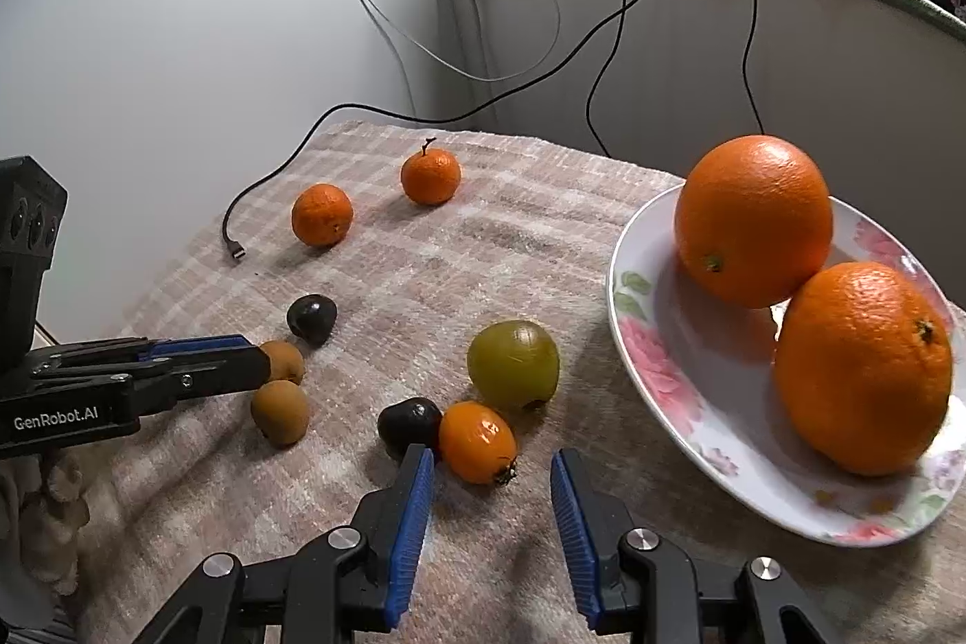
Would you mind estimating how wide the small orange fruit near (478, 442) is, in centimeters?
I'd put it at 2.8 cm.
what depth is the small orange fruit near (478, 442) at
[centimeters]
13.1 cm.
